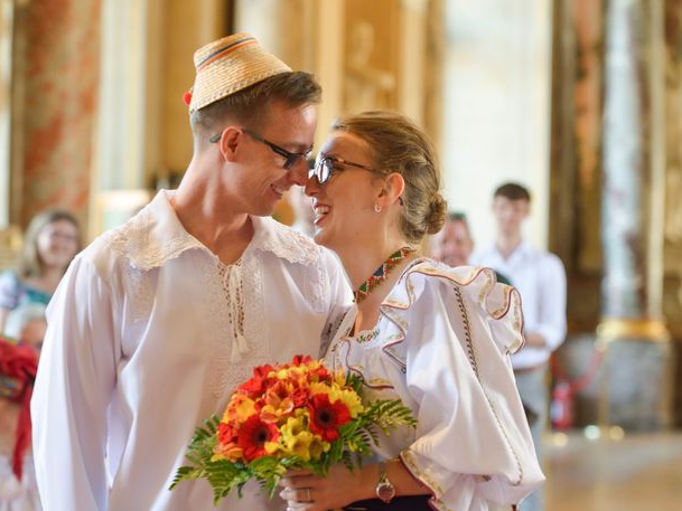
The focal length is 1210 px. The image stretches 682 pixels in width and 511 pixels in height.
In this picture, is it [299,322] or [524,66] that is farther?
[524,66]

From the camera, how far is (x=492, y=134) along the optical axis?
1754 centimetres

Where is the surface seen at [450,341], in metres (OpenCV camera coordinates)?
(0.24, 0.19, 2.64)

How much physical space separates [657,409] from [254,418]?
499 inches

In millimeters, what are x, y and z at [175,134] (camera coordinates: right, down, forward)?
(-1527, -1115, 11125)

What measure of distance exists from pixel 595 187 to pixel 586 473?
6.03 meters

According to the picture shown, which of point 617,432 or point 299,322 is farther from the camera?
point 617,432

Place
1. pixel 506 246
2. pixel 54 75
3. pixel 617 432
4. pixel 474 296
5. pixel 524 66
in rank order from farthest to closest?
pixel 524 66 > pixel 617 432 > pixel 54 75 > pixel 506 246 > pixel 474 296

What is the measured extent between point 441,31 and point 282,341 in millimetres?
14520

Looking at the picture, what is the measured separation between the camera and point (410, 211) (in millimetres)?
3025

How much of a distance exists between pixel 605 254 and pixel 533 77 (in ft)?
10.2

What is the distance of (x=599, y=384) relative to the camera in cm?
1459

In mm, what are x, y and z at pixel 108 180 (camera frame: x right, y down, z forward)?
(-2109, -679, 10930)

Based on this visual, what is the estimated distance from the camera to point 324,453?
2552 millimetres

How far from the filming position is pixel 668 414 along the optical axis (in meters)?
14.6

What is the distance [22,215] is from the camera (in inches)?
354

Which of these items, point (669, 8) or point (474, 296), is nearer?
point (474, 296)

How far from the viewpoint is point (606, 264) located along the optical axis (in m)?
14.9

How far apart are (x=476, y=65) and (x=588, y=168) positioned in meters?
2.94

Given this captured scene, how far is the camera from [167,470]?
2.82 m

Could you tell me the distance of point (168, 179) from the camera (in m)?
10.9

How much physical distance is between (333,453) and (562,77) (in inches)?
570

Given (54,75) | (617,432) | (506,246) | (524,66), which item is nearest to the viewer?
(506,246)
